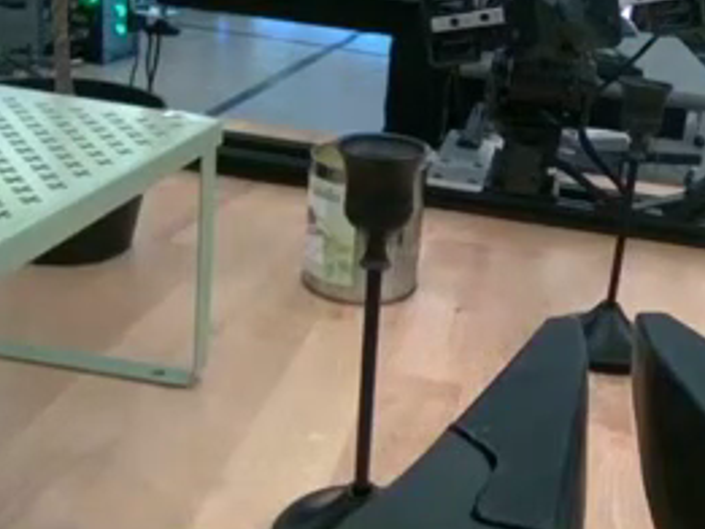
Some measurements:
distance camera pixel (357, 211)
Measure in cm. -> I'd estimate 30.0 centimeters.
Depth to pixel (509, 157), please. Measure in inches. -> The depth is 29.1 inches.
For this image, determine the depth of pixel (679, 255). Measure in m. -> That's 0.693 meters.
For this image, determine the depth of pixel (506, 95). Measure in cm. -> Approximately 71.2 centimeters.
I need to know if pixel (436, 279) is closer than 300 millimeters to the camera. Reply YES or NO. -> NO
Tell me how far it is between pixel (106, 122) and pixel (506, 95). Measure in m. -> The distance is about 0.390 meters.
